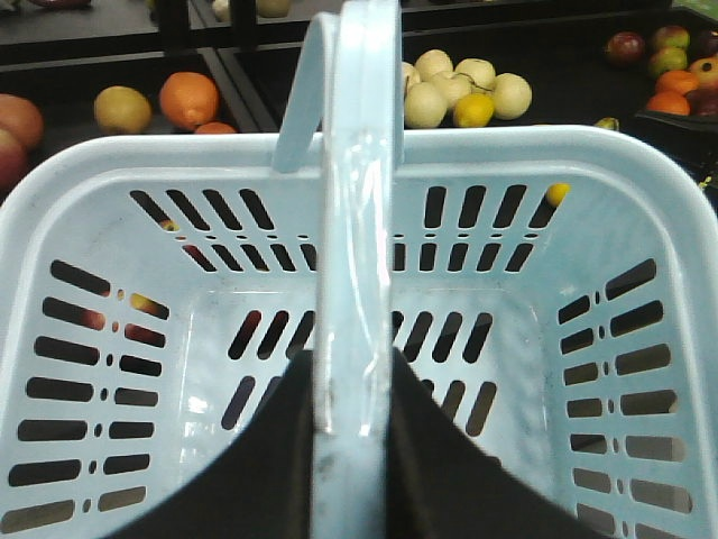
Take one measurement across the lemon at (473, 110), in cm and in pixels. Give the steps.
True size ≈ 7.1 cm
Endpoints: (453, 110), (494, 110)
Apparent size = 494 - 453 = 41 px
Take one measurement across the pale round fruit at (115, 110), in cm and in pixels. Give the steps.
True size ≈ 8.2 cm
Endpoints: (94, 110), (150, 110)
Apparent size = 150 - 94 = 56 px
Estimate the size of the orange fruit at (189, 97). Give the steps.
True size ≈ 9.5 cm
Endpoints: (180, 127), (198, 73)
Apparent size = sqrt((198 - 180)^2 + (127 - 73)^2) = 57 px
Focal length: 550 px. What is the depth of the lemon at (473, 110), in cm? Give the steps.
Distance = focal length * true size / apparent size = 550 * 7.1 / 41 = 95.2 cm
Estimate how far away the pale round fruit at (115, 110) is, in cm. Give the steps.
Distance = focal length * true size / apparent size = 550 * 8.2 / 56 = 80.5 cm
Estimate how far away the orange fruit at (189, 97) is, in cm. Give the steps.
Distance = focal length * true size / apparent size = 550 * 9.5 / 57 = 91.7 cm
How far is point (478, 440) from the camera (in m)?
0.307
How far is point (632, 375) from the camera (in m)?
0.229
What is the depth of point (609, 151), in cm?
20.2
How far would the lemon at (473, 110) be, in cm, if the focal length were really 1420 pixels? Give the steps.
Distance = focal length * true size / apparent size = 1420 * 7.1 / 41 = 245.9 cm
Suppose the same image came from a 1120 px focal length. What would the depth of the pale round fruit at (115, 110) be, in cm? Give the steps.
Distance = focal length * true size / apparent size = 1120 * 8.2 / 56 = 164.0 cm
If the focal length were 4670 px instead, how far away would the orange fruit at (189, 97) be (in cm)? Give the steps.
Distance = focal length * true size / apparent size = 4670 * 9.5 / 57 = 778.3 cm
